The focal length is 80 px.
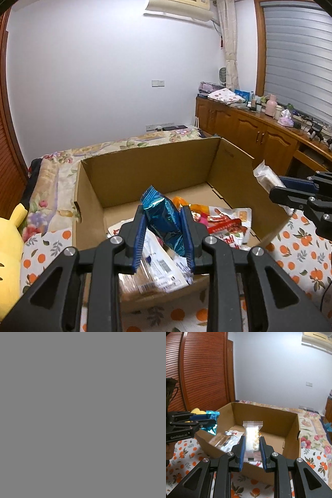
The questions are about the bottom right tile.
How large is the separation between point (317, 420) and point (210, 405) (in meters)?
1.474

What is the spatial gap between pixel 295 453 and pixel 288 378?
186.4cm

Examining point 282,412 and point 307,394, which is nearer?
point 282,412

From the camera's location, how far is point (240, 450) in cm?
8.1

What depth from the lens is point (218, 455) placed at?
0.177 metres

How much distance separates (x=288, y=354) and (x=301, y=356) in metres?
0.303

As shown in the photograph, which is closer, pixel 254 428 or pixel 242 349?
pixel 254 428

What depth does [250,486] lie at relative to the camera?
16.2 centimetres

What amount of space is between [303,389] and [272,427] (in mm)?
1751

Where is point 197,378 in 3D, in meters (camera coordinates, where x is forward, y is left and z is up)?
(0.700, 0.562, 0.403)

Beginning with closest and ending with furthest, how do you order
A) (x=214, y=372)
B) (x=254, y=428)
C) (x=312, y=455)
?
(x=254, y=428)
(x=312, y=455)
(x=214, y=372)

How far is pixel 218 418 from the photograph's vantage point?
321mm

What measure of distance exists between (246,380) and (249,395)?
42.4 centimetres

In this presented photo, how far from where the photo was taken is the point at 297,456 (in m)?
0.126

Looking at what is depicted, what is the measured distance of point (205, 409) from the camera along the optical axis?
0.908m

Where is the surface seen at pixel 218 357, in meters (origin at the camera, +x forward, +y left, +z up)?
(0.852, 0.424, 0.778)

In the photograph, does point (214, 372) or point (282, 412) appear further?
point (214, 372)

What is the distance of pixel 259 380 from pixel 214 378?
1.252m

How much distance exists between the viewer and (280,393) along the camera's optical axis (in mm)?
1823

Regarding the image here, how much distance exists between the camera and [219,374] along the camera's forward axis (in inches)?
39.05

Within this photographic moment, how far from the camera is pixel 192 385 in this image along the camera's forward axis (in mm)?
666

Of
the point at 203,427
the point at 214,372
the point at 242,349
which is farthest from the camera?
the point at 242,349

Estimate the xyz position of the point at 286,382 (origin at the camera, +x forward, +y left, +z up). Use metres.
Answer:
(1.620, -0.856, 0.753)
